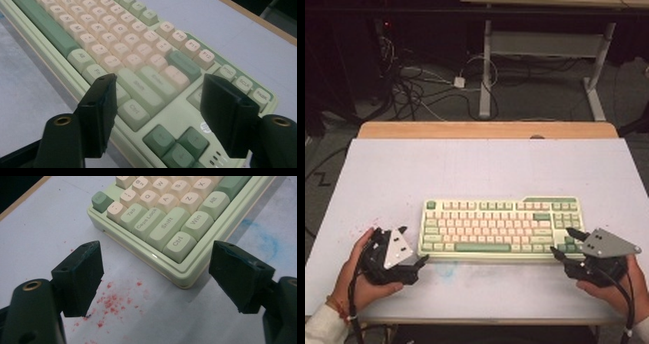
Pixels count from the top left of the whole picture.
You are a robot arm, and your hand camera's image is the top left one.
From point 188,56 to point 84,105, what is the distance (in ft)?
0.50

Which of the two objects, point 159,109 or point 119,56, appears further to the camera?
point 119,56

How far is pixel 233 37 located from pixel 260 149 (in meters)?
0.29

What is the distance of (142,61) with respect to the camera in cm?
17.8

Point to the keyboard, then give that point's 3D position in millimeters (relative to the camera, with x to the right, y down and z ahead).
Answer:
(126, 53), at (-21, -30, 182)

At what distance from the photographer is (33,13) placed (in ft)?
0.61

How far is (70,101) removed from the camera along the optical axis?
0.547ft

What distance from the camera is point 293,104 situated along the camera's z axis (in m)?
0.24

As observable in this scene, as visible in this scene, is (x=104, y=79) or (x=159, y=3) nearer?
(x=104, y=79)

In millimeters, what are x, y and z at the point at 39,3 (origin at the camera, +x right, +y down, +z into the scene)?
(-123, -91, 205)

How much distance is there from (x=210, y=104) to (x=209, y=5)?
341 millimetres

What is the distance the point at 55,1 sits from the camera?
215 millimetres

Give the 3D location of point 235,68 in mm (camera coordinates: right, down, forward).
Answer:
(98, -17, 209)

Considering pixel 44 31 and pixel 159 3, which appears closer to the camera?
pixel 44 31

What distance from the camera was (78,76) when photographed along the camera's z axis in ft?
0.53

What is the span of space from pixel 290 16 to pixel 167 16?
1471mm

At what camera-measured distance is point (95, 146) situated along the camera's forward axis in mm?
73

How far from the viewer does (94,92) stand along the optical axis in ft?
0.26
